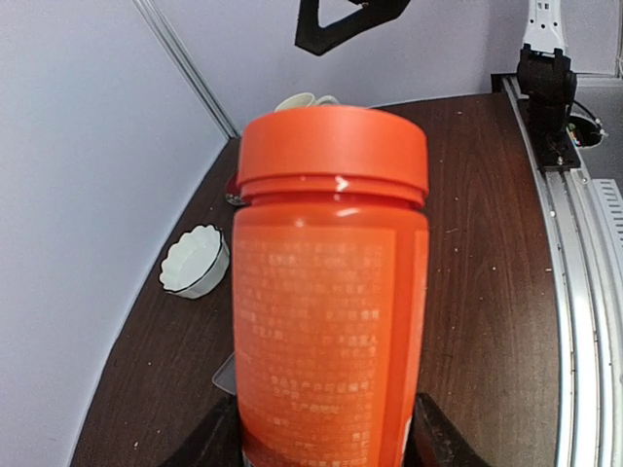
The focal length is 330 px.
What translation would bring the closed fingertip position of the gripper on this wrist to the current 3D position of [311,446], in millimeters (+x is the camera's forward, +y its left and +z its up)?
(-28, 3, 7)

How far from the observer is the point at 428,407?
0.083m

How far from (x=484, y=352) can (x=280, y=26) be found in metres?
0.719

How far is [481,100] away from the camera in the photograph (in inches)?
21.64

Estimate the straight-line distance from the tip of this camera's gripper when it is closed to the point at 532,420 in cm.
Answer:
27.5

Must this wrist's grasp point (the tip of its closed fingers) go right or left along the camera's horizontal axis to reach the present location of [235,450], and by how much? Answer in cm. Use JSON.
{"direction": "left", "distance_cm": 2.5}

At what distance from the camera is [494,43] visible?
516mm

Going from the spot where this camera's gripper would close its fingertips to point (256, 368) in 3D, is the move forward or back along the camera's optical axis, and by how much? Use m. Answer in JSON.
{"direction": "back", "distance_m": 0.023}

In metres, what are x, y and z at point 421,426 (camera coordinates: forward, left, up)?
(0.077, -0.027, -0.050)

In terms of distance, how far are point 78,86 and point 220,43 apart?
0.354 metres

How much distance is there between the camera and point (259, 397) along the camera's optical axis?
70 mm

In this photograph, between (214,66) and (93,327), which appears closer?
(93,327)

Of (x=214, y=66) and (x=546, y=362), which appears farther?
(x=214, y=66)

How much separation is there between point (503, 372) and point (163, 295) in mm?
558

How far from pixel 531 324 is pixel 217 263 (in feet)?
1.436

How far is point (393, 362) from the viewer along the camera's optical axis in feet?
0.225

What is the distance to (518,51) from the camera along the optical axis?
510 mm

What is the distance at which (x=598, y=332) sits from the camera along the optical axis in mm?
251

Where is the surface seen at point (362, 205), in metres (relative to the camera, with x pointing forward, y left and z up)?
(0.067, -0.009, 0.008)

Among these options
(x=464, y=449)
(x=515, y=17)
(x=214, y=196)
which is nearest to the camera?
(x=464, y=449)

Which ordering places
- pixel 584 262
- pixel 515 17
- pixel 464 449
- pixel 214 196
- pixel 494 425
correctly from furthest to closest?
pixel 214 196 → pixel 515 17 → pixel 584 262 → pixel 494 425 → pixel 464 449

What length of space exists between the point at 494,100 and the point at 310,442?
0.664 metres

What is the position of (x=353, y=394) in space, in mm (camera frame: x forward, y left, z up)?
(65, -7, -32)

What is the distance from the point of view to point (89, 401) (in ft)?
1.580

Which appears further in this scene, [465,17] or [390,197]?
[465,17]

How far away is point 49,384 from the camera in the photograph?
0.419 meters

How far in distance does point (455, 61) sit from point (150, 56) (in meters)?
0.704
